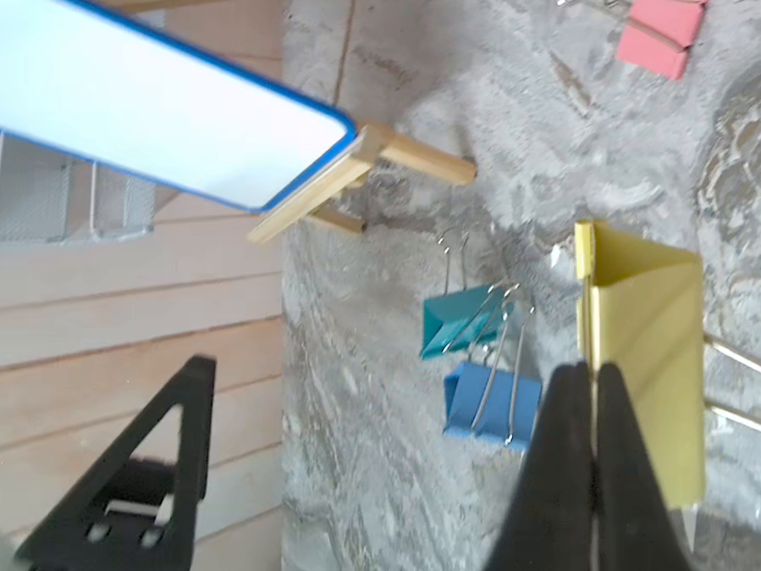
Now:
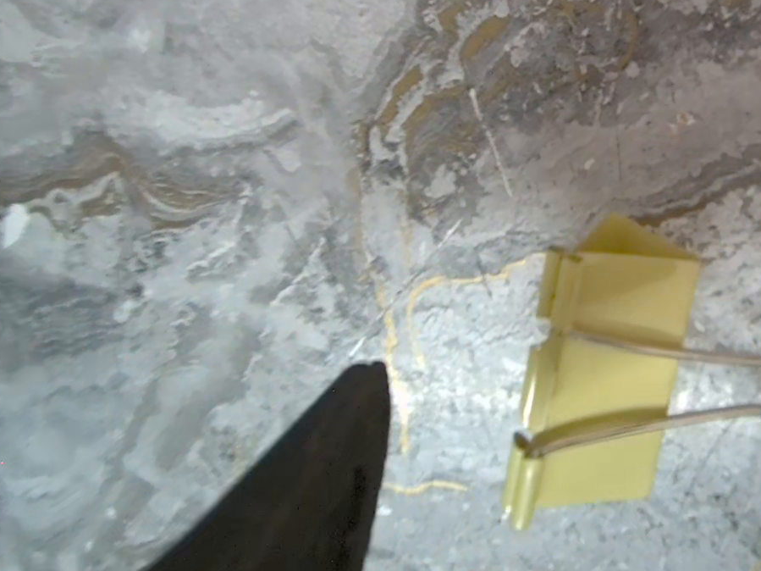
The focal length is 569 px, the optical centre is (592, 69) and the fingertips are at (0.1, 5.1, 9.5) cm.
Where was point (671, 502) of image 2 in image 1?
out of view
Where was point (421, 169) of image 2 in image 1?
[725, 212]
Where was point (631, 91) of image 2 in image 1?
out of view
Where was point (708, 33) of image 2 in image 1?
out of view
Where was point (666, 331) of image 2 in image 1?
out of view
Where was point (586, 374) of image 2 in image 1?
out of view
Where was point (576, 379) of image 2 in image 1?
out of view
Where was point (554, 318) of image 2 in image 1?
out of view
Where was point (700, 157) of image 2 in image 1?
out of view
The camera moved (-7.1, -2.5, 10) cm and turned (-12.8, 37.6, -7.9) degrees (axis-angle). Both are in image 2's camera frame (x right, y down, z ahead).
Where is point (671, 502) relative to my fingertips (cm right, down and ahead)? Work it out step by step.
Same point in image 1: out of view, so can't triangulate
Depth by eye ≈ 13.9 cm
Right of the camera ≈ 2.0 cm
Down from the camera ≈ 9.9 cm
Offset = (right, down, depth) - fingertips = (2.0, 9.9, 13.9) - (0.1, 5.1, 9.5) = (1.9, 4.8, 4.4) cm
Between the fingers? no
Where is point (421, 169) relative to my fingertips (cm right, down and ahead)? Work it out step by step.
Same point in image 1: (725, 212)
Lens distortion: small
Corrected for the turn = (725, 212) rotated by (12.8, -37.6, 7.9) degrees = (321, 73)
Shift in x = 321 - 421 = -100 px
Pixels from centre = 321 - 592 = -271 px
Depth = (focal length × move right - pixels from centre × move ahead) / shift = (569 × (-7.1) - (-271) × 10) / (-100) = (-4039.9 - (-2710)) / (-100) = -1329.9 / (-100) = 13.3 cm
Right of the camera = (x - centre x) × depth / focal length = (421 - 592) × 13.3 / 569 = -4.0 cm
Down from the camera = (y - centre y) × depth / focal length = (169 - 69) × 13.3 / 569 = 2.3 cm
Offset = (right, down, depth) - fingertips = (-4.0, 2.3, 13.3) - (0.1, 5.1, 9.5) = (-4.1, -2.8, 3.8) cm
Between the fingers? no
